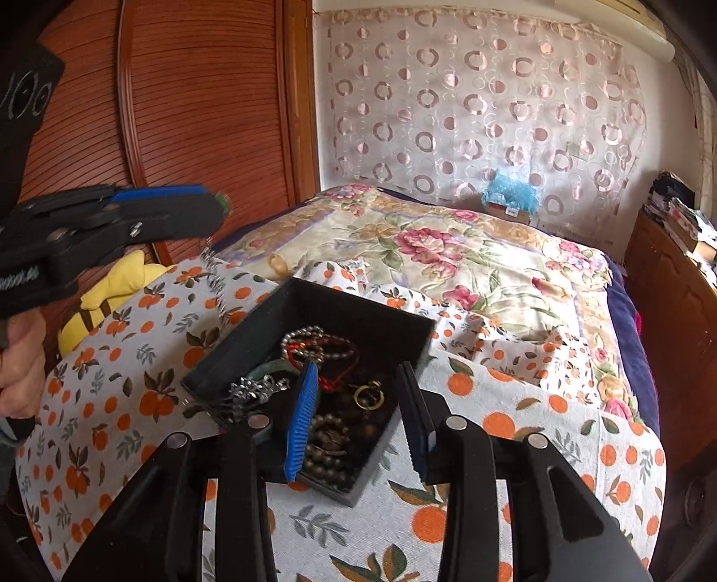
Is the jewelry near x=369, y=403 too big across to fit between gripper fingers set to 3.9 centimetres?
nope

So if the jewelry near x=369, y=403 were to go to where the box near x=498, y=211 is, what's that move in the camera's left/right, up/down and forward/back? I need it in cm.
right: 86.0, up: 62.8, forward: 128.5

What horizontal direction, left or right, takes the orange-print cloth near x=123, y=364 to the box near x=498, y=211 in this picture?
right

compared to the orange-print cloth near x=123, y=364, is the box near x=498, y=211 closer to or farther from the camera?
farther

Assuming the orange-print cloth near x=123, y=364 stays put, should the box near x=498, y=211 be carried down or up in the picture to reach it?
down

